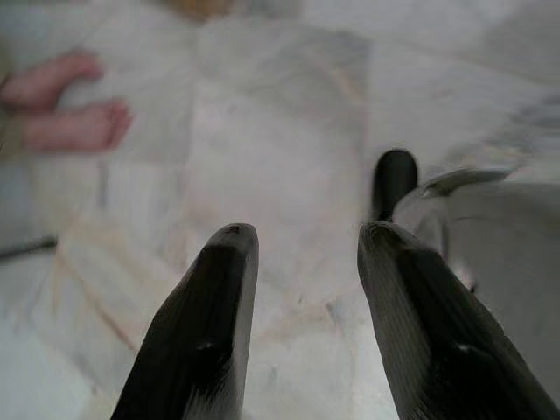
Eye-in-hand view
**between pixel (x=16, y=207) and pixel (x=136, y=230) which is further from camera
Answer in a sentence.**
Pixel (x=16, y=207) is further.

**What is the depth value of pixel (x=48, y=387)? Tell me briefly.**
About 82.3 cm.

**In terms of distance to the camera, which is greater: pixel (x=284, y=327) or pixel (x=37, y=403)? Answer in a sentence.**
I'd go with pixel (x=37, y=403).

**Tell me if pixel (x=431, y=160) is nearer to the camera than 20 cm. Yes or no?**
No

**Range to pixel (x=304, y=59)? Tell me briefly.**
63.4 cm, roughly.

**Pixel (x=37, y=403) to pixel (x=48, y=387), how far? Answer in a sentence.**
My estimate is 5.6 cm.

